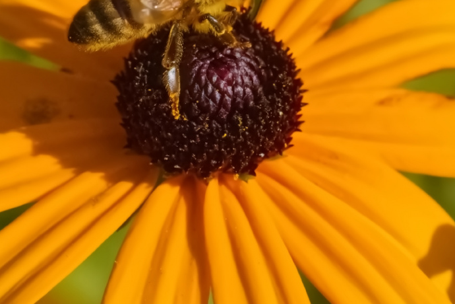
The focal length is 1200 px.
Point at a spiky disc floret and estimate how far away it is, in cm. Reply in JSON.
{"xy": [211, 101], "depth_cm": 8.0}
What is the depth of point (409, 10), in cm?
8.7
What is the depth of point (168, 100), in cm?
8.0
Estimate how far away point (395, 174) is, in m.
0.083
